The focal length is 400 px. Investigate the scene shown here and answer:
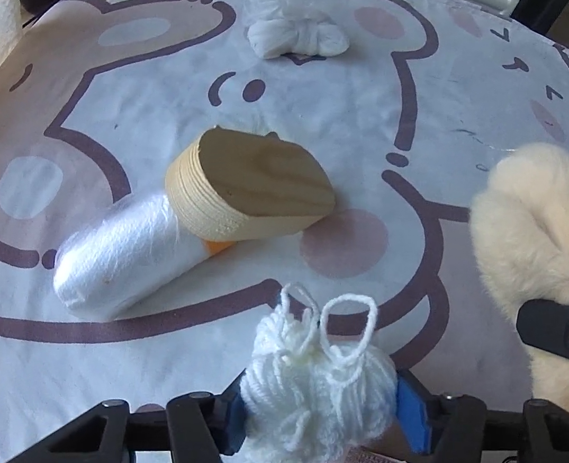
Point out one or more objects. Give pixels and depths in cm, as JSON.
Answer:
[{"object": "white wrapped roll", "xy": [125, 259], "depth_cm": 17.0}]

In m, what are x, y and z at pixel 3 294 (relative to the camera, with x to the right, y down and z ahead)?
(-0.171, 0.030, 0.193)

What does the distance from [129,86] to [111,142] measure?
0.179 ft

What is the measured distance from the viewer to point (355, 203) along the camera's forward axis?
0.228m

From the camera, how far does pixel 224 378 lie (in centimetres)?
17.9

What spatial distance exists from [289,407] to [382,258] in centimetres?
11.9

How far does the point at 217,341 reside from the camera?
0.187 meters

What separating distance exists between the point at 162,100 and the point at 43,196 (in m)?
0.103

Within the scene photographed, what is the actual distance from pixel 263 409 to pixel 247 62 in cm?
24.9

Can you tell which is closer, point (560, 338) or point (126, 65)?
point (560, 338)

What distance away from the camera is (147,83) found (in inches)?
10.56

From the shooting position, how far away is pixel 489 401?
17.8 cm

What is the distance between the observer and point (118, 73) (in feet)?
0.902

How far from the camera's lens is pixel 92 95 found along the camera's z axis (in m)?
0.265

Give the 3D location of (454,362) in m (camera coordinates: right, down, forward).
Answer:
(0.090, 0.068, 0.188)

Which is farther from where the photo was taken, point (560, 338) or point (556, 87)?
point (556, 87)

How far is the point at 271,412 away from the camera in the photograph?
11.2 centimetres

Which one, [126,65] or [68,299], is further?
[126,65]
